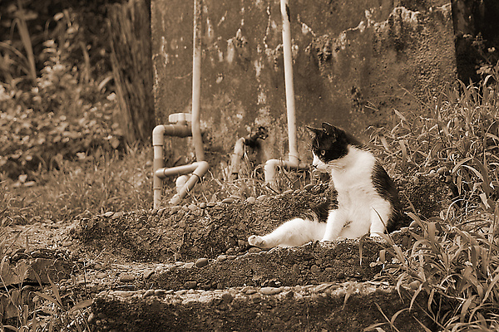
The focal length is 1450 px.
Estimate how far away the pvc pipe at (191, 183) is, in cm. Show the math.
Endpoints: (205, 161), (169, 203)
True size ~ 16.9 cm
Apparent size = sqrt((205 - 169)**2 + (203 - 161)**2) = 55 px
Depth = focal length * true size / apparent size = 1450 * 16.9 / 55 = 445.5 cm
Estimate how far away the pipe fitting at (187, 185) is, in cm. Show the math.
Endpoints: (205, 161), (169, 203)
True size ~ 16.9 cm
Apparent size = sqrt((205 - 169)**2 + (203 - 161)**2) = 55 px
Depth = focal length * true size / apparent size = 1450 * 16.9 / 55 = 445.5 cm
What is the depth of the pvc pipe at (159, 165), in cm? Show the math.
Endpoints: (189, 125), (153, 207)
True size ~ 28.0 cm
Apparent size = sqrt((189 - 153)**2 + (207 - 125)**2) = 90 px
Depth = focal length * true size / apparent size = 1450 * 28.0 / 90 = 451.1 cm
